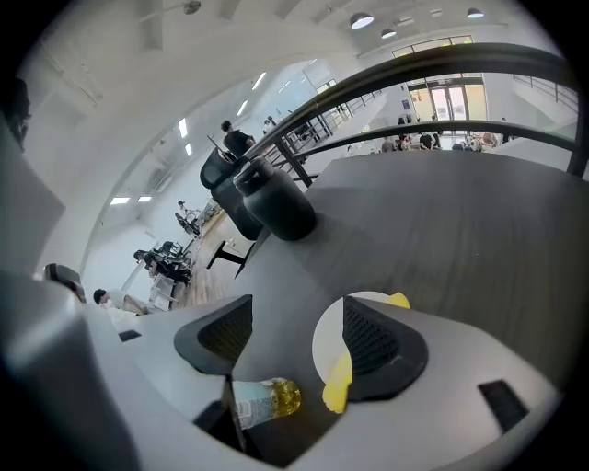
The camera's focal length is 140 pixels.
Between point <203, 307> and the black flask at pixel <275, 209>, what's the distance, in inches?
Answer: 9.9 inches
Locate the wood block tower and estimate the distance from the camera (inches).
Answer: This photo doesn't show any wood block tower.
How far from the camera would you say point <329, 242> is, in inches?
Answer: 11.6 inches
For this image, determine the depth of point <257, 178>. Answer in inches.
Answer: 10.3 inches
